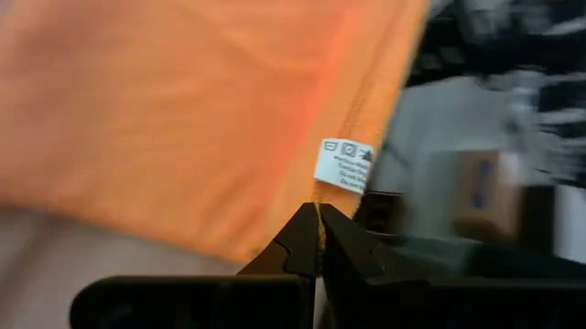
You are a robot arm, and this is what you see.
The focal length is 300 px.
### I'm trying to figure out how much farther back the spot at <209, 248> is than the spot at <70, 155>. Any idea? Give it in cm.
5.4cm

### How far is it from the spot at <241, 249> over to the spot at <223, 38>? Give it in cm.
16.5cm

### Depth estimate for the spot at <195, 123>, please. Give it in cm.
21.3cm

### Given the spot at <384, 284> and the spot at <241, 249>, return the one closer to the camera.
the spot at <384, 284>

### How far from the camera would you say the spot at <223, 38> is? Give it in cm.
23.0cm

